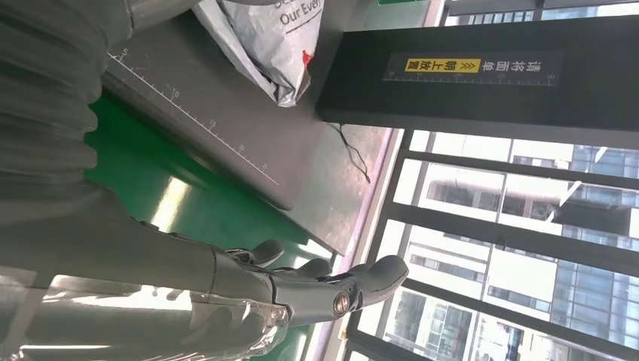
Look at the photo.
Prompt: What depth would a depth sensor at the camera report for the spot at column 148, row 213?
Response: 34.1 cm

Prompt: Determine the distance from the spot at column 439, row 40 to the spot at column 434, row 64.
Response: 3.7 cm

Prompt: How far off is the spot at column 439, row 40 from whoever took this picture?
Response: 41.9 cm

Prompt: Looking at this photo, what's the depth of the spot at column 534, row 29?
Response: 37.1 cm

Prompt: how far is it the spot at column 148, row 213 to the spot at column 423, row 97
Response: 34.7 cm

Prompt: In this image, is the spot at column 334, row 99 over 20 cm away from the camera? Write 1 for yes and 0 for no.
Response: 1

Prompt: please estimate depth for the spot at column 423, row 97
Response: 40.4 cm

